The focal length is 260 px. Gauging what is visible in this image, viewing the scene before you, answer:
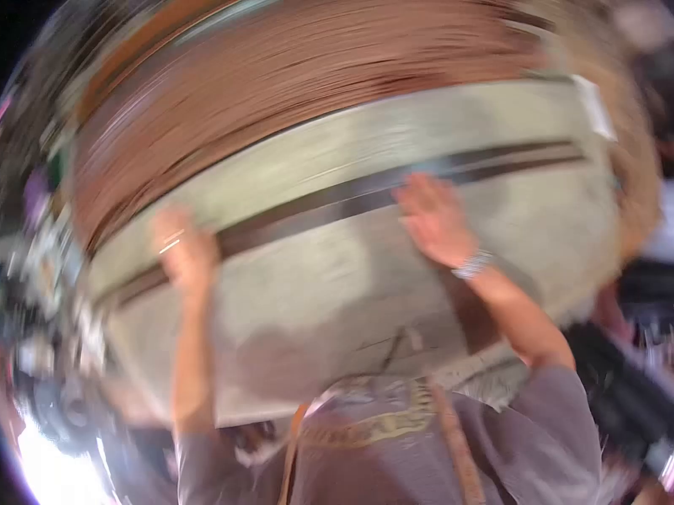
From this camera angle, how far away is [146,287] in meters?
0.444

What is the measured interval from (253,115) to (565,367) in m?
0.633

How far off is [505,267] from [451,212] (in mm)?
165

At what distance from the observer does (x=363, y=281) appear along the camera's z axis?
0.463 metres

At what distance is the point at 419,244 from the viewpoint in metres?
0.428

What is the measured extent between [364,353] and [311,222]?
27.9cm

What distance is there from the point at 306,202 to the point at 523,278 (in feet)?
1.516

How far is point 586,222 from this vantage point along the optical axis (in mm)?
399

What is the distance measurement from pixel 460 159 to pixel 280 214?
0.353 m

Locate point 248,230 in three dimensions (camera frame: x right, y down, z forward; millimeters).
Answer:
(-166, -41, 463)

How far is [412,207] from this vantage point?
0.417 m

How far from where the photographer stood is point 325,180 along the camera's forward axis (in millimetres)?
451

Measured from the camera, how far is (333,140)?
43.5 centimetres

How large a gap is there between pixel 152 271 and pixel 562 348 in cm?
74.3

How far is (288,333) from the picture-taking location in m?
0.489

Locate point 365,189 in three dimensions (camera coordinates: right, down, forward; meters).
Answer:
(0.050, -0.112, 0.452)

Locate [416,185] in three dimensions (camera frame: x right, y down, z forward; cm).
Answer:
(13.6, -11.8, 42.2)

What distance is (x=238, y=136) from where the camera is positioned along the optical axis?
0.416 meters
